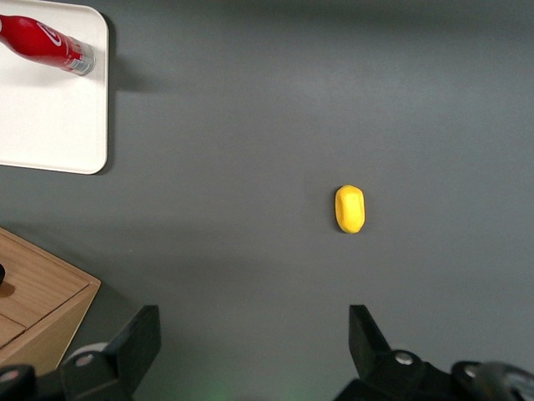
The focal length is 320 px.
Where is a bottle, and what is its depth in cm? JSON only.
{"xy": [32, 39], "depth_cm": 40.4}
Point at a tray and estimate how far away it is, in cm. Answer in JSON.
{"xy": [54, 109], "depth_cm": 53.5}
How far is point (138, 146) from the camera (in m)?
0.548
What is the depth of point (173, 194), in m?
0.563
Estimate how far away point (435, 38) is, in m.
0.516
